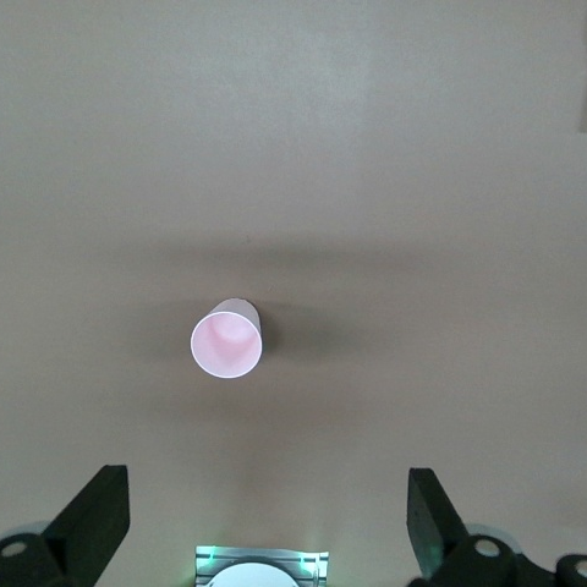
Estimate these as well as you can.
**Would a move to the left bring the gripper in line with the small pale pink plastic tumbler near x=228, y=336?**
Yep

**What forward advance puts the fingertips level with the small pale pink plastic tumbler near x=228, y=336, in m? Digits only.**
0.408

